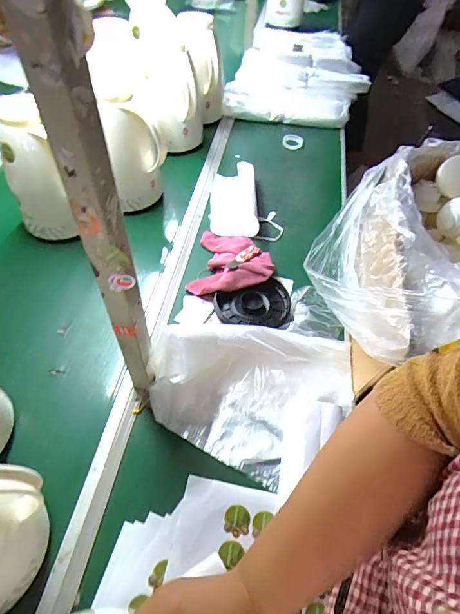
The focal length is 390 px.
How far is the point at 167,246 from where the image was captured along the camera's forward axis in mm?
1023

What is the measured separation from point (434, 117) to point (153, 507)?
2465 millimetres

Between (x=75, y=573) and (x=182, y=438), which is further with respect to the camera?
(x=182, y=438)

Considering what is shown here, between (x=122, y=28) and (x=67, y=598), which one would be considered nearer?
(x=67, y=598)

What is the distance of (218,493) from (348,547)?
289 mm

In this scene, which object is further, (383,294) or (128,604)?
(383,294)

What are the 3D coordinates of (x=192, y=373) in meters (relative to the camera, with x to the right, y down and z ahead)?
(-0.056, 0.100, 0.591)

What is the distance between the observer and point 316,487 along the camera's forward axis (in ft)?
1.005

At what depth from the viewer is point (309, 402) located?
62.4cm

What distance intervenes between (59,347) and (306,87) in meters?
1.120

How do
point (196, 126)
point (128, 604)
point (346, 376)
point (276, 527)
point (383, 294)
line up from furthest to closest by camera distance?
point (196, 126)
point (346, 376)
point (383, 294)
point (128, 604)
point (276, 527)

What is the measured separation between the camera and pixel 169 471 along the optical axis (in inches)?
22.01

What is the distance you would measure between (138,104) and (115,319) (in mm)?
793

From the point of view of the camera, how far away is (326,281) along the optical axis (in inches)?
26.06

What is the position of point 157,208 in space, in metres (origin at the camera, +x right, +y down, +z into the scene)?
(-0.178, -0.242, 0.958)

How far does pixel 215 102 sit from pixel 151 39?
25.7cm

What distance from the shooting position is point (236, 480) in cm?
55.6

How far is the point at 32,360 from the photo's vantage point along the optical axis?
2.206ft

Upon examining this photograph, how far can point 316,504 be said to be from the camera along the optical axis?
30.0cm

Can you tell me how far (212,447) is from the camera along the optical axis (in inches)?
23.01

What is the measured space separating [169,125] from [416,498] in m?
1.046

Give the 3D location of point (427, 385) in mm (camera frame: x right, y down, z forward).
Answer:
(148, 59, 293)

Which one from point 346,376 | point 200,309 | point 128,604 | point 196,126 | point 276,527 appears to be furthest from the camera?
point 196,126
